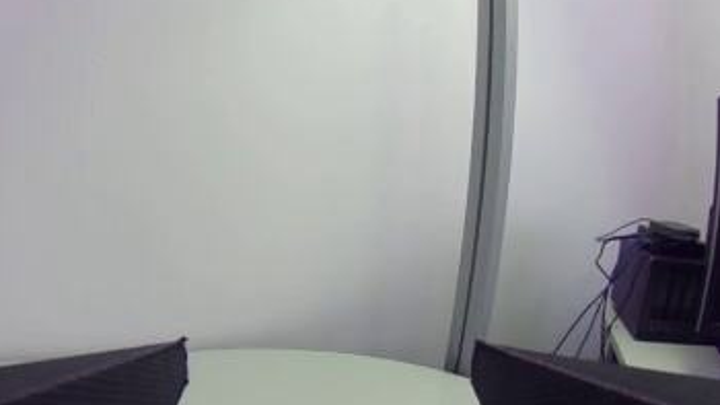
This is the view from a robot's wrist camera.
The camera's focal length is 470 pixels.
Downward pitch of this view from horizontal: 8°
